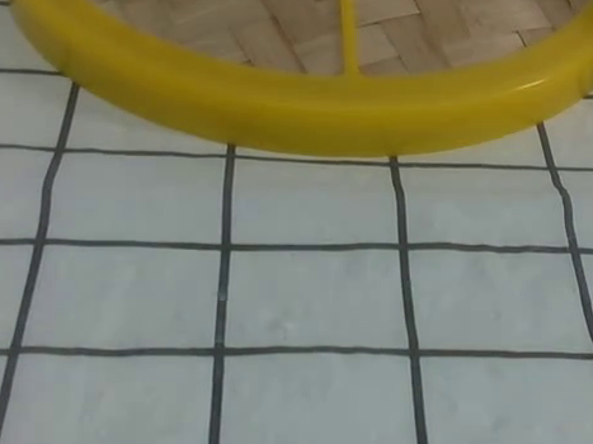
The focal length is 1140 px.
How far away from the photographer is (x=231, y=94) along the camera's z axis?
345mm

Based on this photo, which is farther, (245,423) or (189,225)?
(189,225)

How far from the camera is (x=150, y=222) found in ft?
1.046

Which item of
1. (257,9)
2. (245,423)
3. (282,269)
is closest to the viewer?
(245,423)

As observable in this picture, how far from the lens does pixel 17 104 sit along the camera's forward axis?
35.8cm

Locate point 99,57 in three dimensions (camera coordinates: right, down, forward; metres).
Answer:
(-0.059, -0.049, 0.357)

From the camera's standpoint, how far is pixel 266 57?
13.99 inches

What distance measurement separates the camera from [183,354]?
281 millimetres

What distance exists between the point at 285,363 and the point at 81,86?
0.434 ft

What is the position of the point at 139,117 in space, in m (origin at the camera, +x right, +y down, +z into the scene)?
(-0.047, -0.031, 0.357)

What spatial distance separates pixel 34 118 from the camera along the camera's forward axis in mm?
353

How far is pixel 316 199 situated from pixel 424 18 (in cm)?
7.8

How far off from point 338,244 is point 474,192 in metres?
0.048

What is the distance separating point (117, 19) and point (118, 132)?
0.125 ft

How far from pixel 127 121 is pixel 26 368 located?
104mm

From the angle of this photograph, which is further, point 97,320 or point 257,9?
point 257,9

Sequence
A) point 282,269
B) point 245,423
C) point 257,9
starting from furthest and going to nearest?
point 257,9 → point 282,269 → point 245,423

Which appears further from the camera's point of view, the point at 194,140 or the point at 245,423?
the point at 194,140

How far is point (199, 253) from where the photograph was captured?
310 millimetres

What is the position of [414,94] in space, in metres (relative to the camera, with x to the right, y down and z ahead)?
(0.036, -0.038, 0.347)

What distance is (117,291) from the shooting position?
29.7cm

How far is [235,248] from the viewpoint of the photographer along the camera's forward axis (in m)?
0.312

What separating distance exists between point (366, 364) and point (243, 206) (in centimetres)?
6.8
